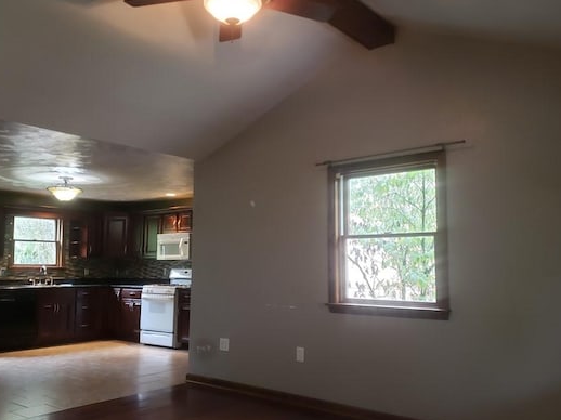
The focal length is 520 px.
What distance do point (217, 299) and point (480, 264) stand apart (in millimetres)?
2470

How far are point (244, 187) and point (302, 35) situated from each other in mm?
1565

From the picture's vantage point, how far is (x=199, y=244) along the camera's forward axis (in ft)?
16.8

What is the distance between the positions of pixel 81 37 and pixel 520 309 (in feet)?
10.5

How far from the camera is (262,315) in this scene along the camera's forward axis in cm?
456

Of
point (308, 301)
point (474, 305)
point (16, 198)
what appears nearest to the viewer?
point (474, 305)

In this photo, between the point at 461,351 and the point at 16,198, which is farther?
the point at 16,198

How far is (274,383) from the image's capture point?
4405mm

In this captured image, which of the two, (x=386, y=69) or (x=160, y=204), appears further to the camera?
(x=160, y=204)

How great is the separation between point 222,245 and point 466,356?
2400 millimetres

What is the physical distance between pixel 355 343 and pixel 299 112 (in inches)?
78.5

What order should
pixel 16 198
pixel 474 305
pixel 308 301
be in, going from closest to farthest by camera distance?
1. pixel 474 305
2. pixel 308 301
3. pixel 16 198

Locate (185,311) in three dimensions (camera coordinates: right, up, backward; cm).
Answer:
(-132, -140, -713)

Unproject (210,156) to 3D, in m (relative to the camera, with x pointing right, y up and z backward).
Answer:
(-0.70, 0.53, -5.11)

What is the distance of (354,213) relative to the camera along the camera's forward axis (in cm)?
417

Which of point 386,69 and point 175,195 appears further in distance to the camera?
point 175,195

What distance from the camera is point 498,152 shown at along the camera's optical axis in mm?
3456

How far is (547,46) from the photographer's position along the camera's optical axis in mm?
3269

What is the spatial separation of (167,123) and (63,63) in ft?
3.80

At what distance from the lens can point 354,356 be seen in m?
3.97

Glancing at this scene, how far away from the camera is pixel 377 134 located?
4.02 m

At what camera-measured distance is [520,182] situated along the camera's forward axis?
3.35m

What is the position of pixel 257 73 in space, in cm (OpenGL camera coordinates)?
(-18, 108, -405)
